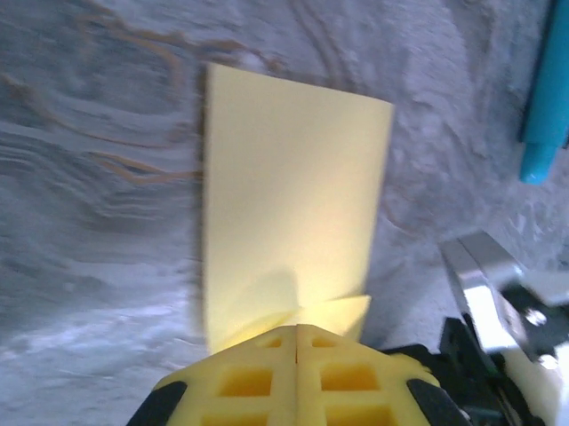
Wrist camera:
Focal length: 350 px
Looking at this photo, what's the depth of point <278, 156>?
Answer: It's about 0.142 m away.
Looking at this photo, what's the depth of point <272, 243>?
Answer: It's about 0.149 m away.
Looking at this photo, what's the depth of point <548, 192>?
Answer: It's about 0.417 m away.
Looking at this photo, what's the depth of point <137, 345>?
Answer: It's about 0.119 m away.
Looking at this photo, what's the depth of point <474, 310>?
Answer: It's about 0.143 m away.
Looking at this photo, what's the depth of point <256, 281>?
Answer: It's about 0.147 m away.
